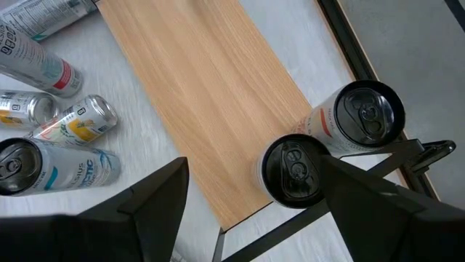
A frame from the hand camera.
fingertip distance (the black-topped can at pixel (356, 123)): 0.113 meters
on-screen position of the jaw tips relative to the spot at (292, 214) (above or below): Above
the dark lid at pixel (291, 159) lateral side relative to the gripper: Right
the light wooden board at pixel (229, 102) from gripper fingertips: 0.241 meters
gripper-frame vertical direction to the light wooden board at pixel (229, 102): Down
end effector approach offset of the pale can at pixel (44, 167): 0.100 meters
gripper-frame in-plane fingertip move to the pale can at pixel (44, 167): Left 0.187 meters / down 0.055 meters
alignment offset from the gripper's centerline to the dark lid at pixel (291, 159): Right 0.034 meters / down 0.025 meters
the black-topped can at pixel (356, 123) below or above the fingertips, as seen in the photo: Above
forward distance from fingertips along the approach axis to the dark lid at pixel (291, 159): 0.060 meters
